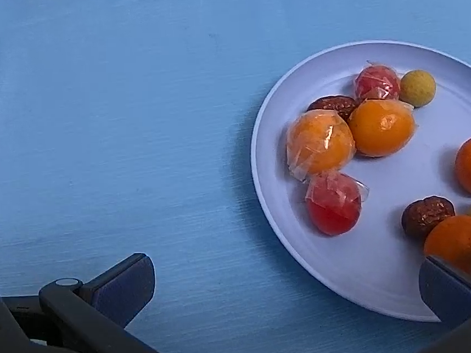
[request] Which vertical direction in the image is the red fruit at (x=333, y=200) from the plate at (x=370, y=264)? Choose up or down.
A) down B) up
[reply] B) up
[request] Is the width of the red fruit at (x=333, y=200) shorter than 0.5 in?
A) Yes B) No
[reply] B) No
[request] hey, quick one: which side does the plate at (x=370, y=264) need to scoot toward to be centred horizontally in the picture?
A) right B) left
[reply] B) left
